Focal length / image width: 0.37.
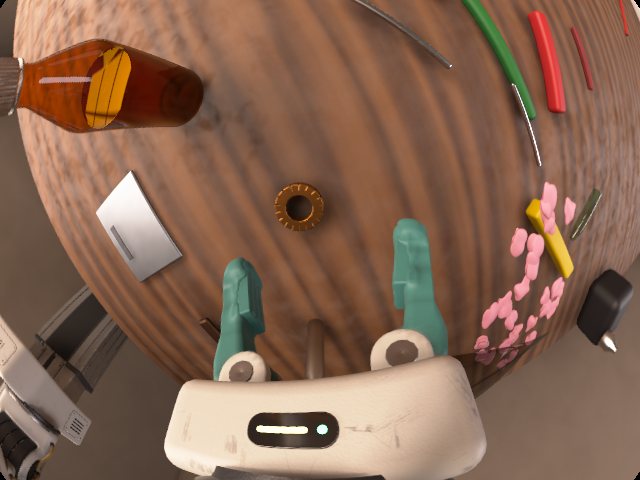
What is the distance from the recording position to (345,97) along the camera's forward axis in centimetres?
21.3

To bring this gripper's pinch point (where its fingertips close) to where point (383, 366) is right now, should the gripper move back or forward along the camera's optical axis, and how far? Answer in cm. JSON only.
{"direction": "back", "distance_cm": 6.6}

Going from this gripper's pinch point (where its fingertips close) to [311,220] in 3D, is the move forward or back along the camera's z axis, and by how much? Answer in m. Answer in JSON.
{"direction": "forward", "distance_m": 0.131}

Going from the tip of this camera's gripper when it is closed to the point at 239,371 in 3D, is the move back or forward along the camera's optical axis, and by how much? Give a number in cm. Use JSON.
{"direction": "back", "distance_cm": 5.7}

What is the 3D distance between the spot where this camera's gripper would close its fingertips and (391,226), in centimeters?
17.2

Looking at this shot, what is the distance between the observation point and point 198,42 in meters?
0.18

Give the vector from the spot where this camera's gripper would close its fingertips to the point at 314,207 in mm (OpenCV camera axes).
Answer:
(-7, -42, 125)

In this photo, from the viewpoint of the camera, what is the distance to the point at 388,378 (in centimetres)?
4.1

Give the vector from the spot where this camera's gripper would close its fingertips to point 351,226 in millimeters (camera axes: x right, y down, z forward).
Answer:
(35, -23, 149)

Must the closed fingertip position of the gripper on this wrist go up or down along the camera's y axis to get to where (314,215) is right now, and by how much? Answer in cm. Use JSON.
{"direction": "up", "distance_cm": 3.4}

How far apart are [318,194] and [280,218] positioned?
0.159ft

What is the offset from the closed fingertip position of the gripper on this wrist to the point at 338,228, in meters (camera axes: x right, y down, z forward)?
(0.020, -0.021, 0.150)

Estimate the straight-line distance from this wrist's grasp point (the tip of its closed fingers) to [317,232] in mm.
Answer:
153

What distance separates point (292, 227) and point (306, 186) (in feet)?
0.16

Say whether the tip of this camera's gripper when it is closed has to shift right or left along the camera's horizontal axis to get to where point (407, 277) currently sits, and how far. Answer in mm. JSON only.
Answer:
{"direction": "right", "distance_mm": 30}

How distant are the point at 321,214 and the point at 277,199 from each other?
0.161ft

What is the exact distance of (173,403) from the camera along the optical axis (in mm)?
1490

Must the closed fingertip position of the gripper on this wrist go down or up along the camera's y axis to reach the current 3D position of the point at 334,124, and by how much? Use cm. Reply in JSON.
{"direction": "up", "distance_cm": 12.7}

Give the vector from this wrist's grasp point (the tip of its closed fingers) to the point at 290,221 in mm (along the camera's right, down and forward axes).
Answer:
(-33, -28, 132)

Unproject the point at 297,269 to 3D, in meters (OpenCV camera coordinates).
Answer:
(-0.028, 0.037, 0.295)
